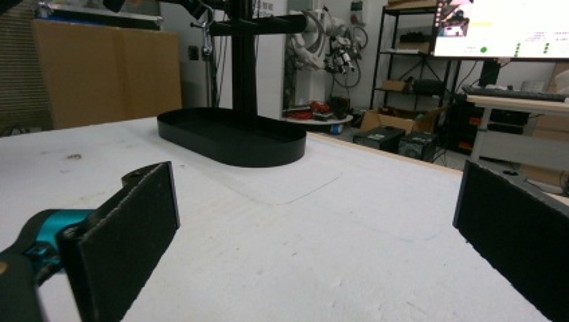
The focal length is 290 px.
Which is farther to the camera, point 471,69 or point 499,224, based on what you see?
point 471,69

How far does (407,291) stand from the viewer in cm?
19.3

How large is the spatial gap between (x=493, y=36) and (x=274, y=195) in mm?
1585

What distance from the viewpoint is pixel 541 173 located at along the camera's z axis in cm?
206.3

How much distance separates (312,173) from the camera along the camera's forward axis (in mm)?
379

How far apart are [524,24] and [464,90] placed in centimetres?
36.2

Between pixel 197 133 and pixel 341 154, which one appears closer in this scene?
pixel 341 154

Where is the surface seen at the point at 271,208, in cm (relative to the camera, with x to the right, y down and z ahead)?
(-1.2, 4.8, 28.8)

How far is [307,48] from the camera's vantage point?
3.003 metres

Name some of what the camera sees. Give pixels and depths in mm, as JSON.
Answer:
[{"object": "monitor", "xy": [499, 28], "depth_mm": 1352}]

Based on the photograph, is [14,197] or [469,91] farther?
[469,91]

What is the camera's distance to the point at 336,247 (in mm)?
234

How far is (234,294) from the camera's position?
7.32 inches

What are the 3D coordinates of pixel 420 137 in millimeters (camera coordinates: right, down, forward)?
(823, -139, 1756)

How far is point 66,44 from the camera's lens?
1.543 meters

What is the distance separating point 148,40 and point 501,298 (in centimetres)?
205.9

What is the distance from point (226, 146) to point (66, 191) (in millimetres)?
180

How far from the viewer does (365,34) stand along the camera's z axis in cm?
332.7
